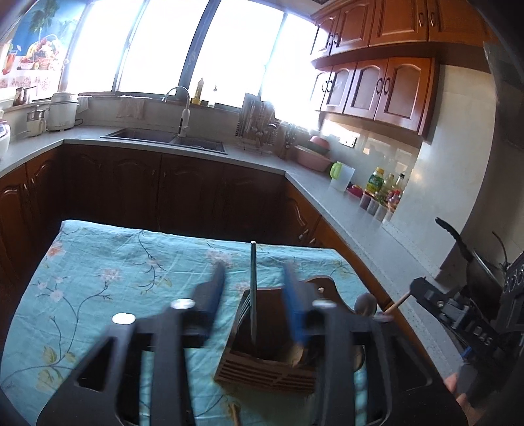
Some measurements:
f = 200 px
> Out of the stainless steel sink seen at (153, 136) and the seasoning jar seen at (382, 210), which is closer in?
the seasoning jar
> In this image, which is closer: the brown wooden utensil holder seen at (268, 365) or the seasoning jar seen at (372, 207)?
the brown wooden utensil holder
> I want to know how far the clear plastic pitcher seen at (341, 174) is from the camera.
~110.2 cm
